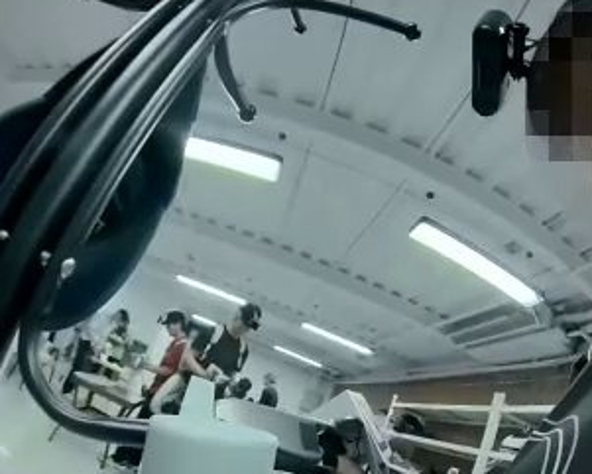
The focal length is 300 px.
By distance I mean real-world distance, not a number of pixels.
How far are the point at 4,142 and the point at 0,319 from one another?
0.104 m

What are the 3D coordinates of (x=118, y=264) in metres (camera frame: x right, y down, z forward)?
(-0.109, 0.013, 0.164)

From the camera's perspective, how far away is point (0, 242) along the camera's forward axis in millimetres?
101

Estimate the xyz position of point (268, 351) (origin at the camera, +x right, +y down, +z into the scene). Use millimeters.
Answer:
(-331, 1596, 4047)

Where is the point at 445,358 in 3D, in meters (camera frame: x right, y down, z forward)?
(2.130, 1.515, 3.947)

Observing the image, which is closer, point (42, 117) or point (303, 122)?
point (42, 117)

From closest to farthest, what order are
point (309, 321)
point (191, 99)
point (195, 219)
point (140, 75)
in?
point (140, 75) < point (191, 99) < point (195, 219) < point (309, 321)

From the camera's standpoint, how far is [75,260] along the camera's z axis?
12.9 cm

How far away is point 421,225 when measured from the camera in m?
2.021

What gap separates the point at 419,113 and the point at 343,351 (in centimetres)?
333.2

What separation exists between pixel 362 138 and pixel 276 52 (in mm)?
700

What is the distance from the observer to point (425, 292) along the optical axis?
3.262 metres

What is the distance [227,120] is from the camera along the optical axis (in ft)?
7.033

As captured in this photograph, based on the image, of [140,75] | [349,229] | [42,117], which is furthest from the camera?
[349,229]

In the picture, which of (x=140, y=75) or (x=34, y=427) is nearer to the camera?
(x=140, y=75)

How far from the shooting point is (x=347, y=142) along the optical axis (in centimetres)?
192.6

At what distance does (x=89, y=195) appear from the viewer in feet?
0.453

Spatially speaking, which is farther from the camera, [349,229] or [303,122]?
[349,229]

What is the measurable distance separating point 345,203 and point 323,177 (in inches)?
11.96

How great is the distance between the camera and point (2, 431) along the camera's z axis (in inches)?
45.78

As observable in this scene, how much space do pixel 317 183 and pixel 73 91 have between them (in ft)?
7.978

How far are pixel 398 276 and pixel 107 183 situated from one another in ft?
10.876

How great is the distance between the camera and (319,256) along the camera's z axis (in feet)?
11.236
